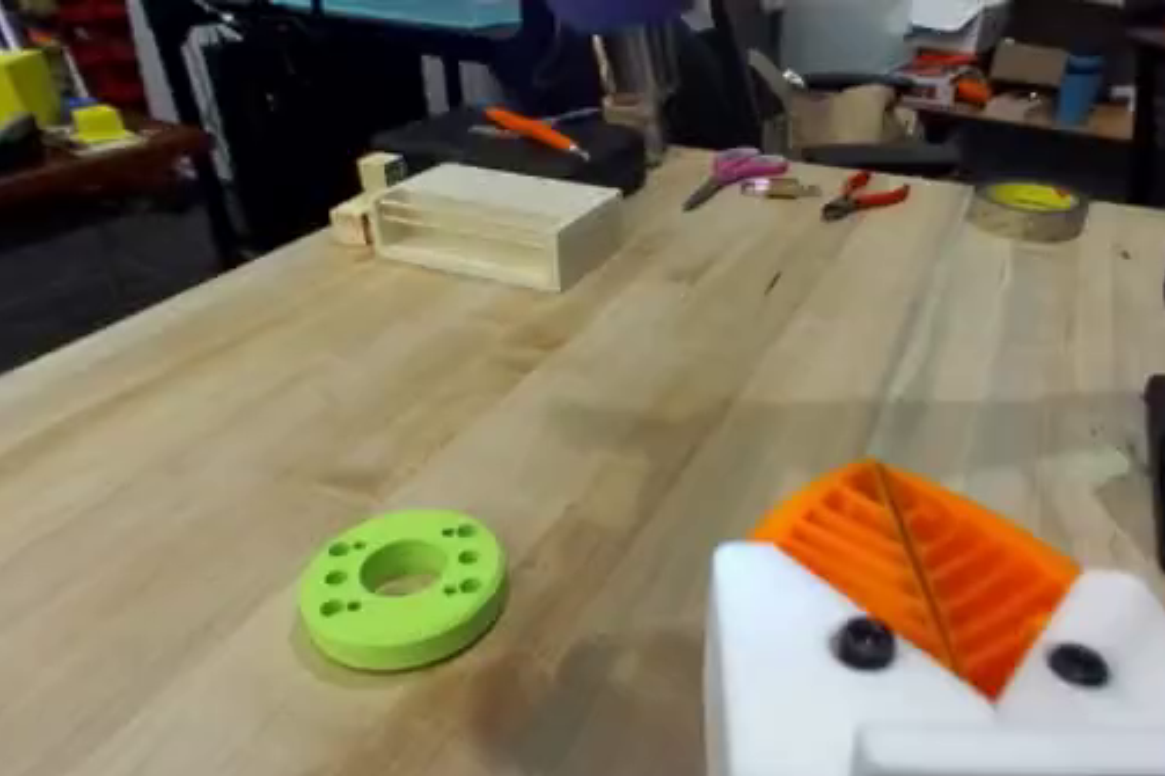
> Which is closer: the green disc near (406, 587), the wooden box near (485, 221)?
The green disc
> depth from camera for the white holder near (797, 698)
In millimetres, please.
Around 104mm
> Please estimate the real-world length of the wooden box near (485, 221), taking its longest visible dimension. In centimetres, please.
Around 21.0cm
